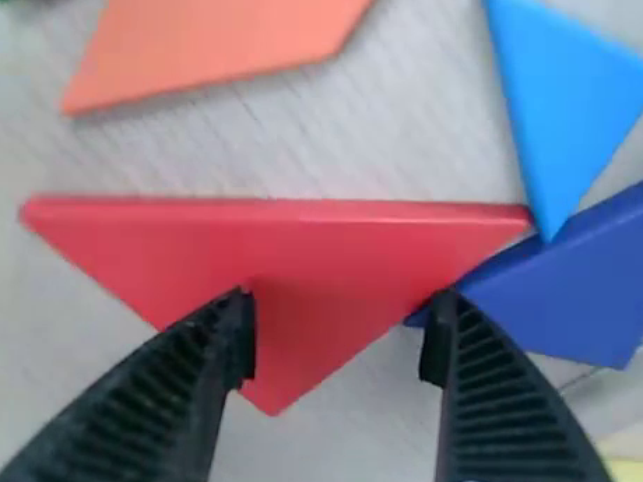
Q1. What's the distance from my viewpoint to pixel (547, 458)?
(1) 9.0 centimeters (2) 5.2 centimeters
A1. 1

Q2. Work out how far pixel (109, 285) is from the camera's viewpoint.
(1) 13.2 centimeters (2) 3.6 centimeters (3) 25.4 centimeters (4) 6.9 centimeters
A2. 1

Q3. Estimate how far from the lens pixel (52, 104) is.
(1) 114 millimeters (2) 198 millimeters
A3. 1

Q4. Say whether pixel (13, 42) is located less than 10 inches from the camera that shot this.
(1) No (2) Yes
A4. 2

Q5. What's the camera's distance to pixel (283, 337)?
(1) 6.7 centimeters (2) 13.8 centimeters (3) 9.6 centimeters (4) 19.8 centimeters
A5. 2

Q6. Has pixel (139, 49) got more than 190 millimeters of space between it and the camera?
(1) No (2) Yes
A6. 1

